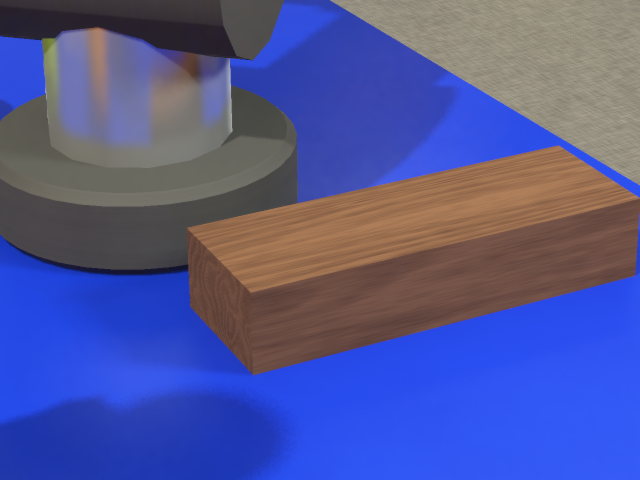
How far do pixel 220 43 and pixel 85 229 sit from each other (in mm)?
89

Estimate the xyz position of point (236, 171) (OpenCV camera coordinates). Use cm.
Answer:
(-3.3, -2.7, 73.0)

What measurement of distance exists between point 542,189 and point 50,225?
0.626 ft

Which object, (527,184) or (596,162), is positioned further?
(596,162)

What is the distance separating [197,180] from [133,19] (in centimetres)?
6.8

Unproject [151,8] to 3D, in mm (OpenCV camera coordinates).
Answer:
(-62, -86, 691)

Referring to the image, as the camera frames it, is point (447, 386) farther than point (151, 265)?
No

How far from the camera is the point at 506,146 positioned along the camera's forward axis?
83.6cm

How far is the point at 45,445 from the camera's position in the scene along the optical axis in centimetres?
62.0

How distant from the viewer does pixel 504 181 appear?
724mm

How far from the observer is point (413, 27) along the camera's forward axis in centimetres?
320.5

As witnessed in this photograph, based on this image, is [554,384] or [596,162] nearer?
[554,384]

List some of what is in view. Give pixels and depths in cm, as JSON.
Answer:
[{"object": "block", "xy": [409, 256], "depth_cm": 66.9}]

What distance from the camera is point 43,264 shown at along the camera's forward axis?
0.737 m

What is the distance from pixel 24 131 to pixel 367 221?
16.3 centimetres

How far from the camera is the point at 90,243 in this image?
72.1 centimetres

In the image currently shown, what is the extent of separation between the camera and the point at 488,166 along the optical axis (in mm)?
736

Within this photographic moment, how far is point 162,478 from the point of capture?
0.602 metres
